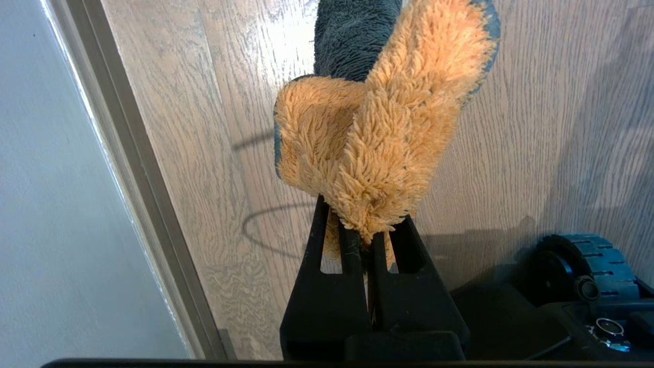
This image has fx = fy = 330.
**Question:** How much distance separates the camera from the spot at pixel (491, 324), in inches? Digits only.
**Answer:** 19

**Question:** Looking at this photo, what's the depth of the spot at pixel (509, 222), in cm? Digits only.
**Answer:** 55

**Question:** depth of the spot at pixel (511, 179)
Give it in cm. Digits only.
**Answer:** 52

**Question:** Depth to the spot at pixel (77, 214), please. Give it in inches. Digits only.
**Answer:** 15

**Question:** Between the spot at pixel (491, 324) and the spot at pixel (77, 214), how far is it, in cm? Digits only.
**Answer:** 56

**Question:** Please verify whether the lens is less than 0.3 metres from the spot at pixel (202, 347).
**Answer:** No

